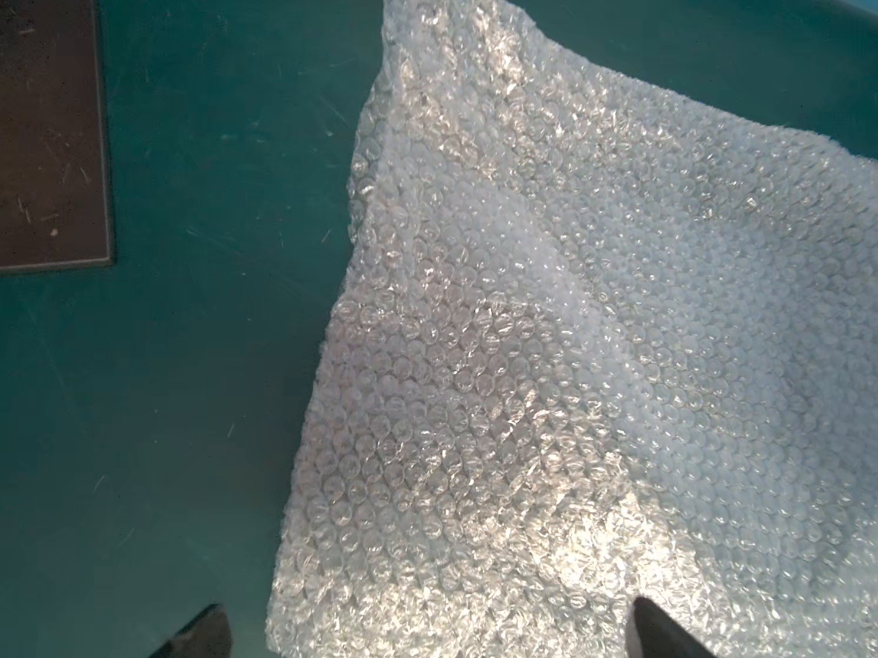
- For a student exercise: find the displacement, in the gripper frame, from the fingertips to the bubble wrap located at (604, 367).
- Right: 8.1 cm, up: 0.3 cm, forward: 10.1 cm.
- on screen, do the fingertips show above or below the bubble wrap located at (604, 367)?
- Below.
